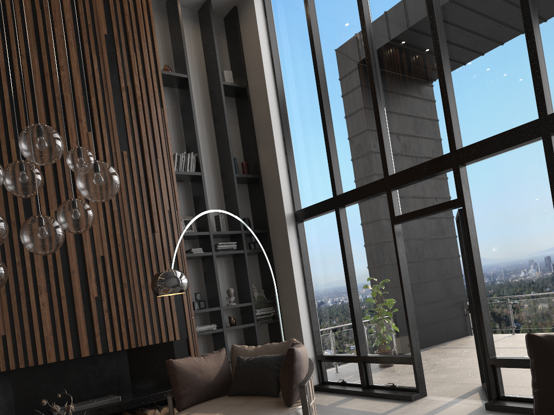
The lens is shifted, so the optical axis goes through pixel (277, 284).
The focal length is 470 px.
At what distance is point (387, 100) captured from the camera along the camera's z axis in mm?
5362

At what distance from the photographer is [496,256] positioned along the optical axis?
451 centimetres

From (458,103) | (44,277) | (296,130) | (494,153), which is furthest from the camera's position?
(296,130)

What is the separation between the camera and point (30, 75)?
5139mm

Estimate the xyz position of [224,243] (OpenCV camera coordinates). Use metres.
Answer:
(-0.73, -0.56, 6.58)

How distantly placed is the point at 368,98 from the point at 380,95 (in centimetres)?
22

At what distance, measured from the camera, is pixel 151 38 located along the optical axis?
6.03 meters

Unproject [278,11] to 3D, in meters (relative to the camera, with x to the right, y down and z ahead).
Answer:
(0.02, -3.89, 6.74)

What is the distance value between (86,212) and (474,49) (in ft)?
12.6

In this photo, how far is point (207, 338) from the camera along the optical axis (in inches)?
258

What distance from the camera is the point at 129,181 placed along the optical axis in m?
5.64

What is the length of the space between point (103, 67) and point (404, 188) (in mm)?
3801

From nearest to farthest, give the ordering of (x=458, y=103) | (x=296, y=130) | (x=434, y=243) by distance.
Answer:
(x=458, y=103) < (x=296, y=130) < (x=434, y=243)

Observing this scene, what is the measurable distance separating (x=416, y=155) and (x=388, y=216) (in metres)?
0.75

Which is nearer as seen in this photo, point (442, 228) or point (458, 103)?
point (458, 103)

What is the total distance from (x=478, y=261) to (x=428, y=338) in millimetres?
4737

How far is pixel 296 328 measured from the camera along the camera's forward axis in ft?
21.9

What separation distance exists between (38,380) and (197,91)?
4.48m

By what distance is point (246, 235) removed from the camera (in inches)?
273

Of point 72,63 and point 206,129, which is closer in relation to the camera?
point 72,63

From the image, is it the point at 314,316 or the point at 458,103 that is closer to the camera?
the point at 458,103

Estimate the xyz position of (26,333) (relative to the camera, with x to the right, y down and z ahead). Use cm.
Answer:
(-256, 50, 484)

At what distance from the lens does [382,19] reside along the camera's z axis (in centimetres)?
531
